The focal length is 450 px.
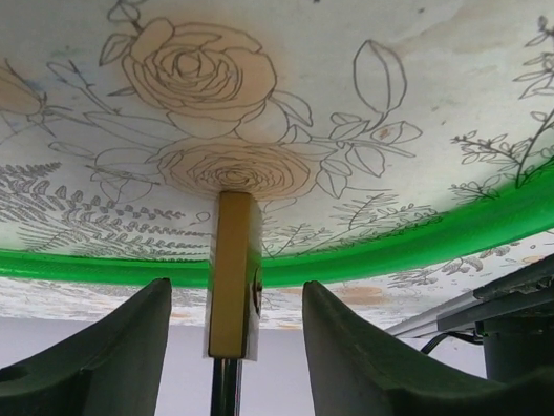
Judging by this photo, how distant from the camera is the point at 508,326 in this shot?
0.939 feet

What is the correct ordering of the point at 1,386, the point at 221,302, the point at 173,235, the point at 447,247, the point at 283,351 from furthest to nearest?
the point at 283,351, the point at 173,235, the point at 447,247, the point at 221,302, the point at 1,386

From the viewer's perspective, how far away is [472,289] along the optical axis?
0.257 meters

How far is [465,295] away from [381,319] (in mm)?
136

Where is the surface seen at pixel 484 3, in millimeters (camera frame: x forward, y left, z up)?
(62, -27, 27)

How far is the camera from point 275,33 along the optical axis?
6.7 centimetres

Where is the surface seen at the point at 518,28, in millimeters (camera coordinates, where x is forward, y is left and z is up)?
(66, -34, 25)

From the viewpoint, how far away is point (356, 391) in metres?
0.079

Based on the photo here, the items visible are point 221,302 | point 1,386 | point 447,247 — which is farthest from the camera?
point 447,247

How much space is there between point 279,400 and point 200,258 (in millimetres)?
433

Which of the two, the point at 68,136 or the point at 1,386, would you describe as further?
the point at 68,136

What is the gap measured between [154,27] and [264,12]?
16 millimetres

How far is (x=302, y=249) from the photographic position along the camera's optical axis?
183 mm

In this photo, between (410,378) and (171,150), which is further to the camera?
(171,150)

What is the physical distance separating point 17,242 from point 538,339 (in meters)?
0.288

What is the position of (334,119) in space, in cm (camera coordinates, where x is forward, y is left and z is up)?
(8.9, -1.1, 1.7)

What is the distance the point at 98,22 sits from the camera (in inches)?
2.55

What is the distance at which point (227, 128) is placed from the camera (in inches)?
3.68

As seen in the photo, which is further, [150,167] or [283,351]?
[283,351]

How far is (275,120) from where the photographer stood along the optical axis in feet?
0.296

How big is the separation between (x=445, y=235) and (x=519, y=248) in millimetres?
50

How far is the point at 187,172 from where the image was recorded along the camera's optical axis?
11.4 cm

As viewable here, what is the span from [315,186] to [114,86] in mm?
59
